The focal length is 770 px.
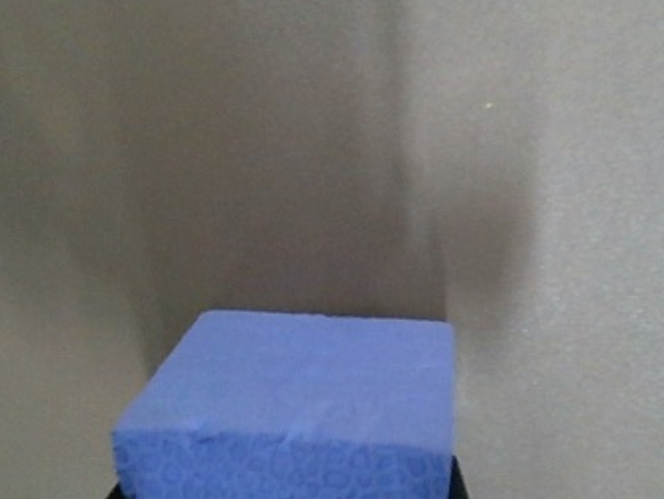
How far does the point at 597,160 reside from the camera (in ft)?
0.543

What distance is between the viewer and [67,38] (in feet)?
0.598

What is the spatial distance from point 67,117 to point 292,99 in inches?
2.24

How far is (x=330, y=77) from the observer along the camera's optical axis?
0.172 m

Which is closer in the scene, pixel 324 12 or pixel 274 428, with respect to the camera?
pixel 274 428

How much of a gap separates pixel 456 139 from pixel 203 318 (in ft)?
0.229

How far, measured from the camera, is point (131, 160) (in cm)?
18.7

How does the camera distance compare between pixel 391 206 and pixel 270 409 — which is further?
pixel 391 206

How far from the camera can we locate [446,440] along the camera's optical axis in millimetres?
125

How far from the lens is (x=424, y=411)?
13.3 cm

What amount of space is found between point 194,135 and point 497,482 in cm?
11.3

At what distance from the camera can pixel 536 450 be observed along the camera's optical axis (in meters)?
0.186

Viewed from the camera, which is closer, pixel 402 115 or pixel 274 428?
pixel 274 428

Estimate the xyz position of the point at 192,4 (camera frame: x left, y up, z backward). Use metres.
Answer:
(0.032, 0.056, -0.174)

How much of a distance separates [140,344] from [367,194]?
0.237 feet

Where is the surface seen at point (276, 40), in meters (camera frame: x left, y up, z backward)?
(0.012, 0.048, -0.173)

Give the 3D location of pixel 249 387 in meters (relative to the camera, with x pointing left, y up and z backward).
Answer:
(0.015, -0.025, -0.141)

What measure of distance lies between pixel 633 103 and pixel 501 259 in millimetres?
44

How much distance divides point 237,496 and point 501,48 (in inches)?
4.15

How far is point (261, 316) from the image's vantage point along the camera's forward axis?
6.92 inches

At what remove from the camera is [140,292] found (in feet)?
0.642
